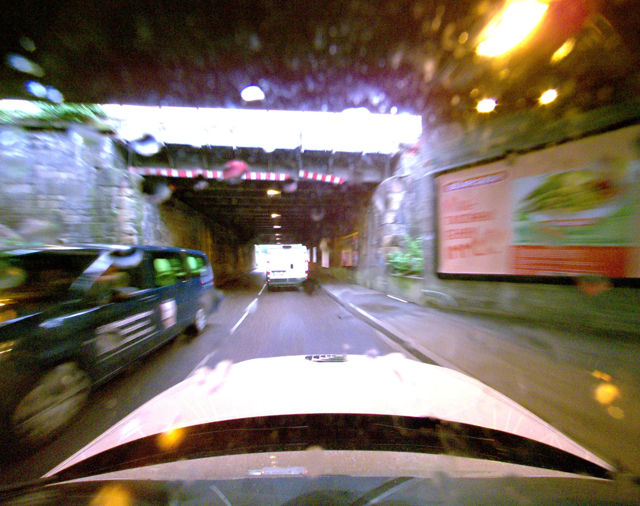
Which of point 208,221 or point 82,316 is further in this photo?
point 208,221

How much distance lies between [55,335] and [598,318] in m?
7.86

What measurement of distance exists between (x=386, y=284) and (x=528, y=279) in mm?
4766

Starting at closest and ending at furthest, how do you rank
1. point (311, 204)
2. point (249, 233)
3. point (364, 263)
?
1. point (364, 263)
2. point (311, 204)
3. point (249, 233)

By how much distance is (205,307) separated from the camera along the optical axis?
586 cm

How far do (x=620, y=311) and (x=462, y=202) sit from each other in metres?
3.46

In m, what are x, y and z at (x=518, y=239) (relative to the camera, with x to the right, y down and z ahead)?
(4.29, -0.29, 5.55)

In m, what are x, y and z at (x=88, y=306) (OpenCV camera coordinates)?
(-2.48, 0.57, 2.78)

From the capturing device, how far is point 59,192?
27.1ft

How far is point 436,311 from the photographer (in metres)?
6.56

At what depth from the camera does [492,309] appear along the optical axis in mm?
5946

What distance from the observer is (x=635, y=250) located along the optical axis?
14.2 feet

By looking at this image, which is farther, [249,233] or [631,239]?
[249,233]

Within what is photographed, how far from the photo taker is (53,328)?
92.3 inches

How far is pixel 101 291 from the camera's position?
10.5 ft

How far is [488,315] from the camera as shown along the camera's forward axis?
19.5 feet

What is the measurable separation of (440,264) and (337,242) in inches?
468

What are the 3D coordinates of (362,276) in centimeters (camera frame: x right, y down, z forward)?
(209, 113, 1265)

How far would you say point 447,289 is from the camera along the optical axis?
264 inches

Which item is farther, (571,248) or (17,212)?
(17,212)

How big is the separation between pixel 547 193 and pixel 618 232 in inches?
49.8

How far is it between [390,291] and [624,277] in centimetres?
566

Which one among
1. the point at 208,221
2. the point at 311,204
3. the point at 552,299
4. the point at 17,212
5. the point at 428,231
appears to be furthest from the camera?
the point at 208,221
